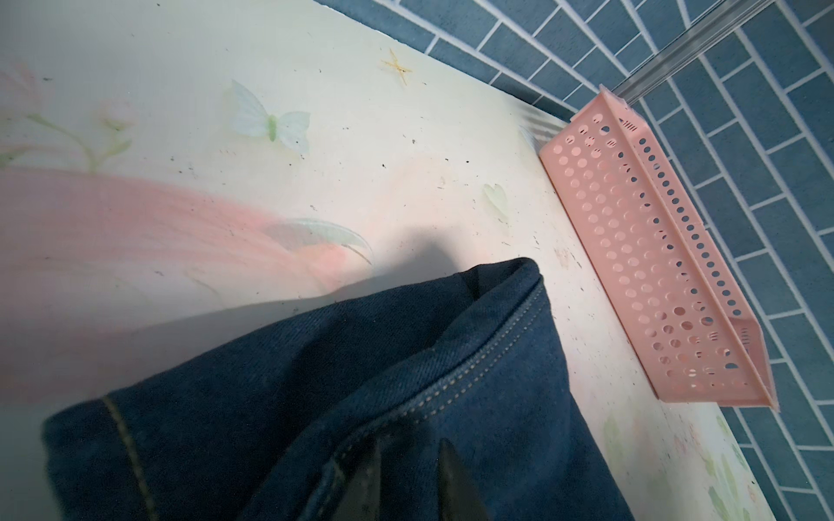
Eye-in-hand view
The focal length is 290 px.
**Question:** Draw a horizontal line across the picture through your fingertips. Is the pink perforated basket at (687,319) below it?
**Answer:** No.

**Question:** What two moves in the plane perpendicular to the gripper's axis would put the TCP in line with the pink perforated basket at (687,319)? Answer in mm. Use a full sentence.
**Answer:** To line the gripper up with the pink perforated basket at (687,319) in its own frame, it should move 290mm to the right and 76mm down.

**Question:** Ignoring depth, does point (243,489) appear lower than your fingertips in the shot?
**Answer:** Yes.

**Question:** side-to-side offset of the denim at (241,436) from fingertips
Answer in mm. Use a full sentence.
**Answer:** The left/right displacement of the denim at (241,436) relative to the tool tip is 54mm to the left.

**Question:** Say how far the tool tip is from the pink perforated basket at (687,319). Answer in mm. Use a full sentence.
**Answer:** Measured at the fingertips, my distance to the pink perforated basket at (687,319) is 352mm.

